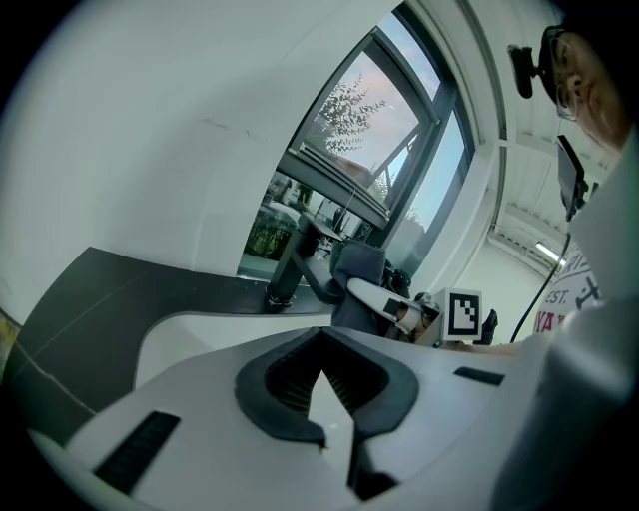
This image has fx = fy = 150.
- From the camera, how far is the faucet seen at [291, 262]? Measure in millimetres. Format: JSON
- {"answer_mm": 272}
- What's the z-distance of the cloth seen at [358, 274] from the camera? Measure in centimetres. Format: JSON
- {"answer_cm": 20.1}
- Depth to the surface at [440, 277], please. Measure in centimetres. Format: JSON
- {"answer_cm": 137.9}
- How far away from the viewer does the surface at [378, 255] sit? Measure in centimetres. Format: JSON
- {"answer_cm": 19.0}
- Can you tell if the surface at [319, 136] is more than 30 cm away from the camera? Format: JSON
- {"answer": true}
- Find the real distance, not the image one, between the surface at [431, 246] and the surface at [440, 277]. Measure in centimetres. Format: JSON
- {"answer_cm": 37.2}
